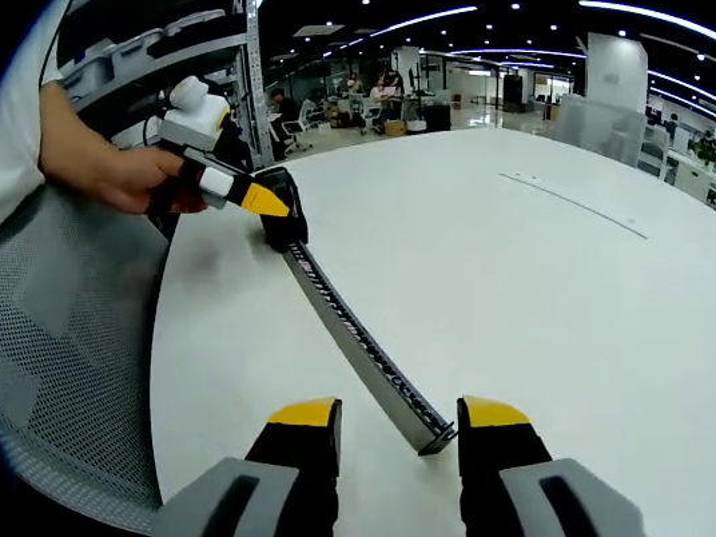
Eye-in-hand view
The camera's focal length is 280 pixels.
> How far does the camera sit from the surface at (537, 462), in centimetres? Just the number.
5.5
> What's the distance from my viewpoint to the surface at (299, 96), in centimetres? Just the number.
509.9
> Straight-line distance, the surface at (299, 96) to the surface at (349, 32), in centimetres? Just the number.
176.5
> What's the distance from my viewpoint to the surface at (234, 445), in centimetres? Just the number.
13.9
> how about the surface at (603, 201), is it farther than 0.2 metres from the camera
Yep.
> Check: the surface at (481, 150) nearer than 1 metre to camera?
Yep.
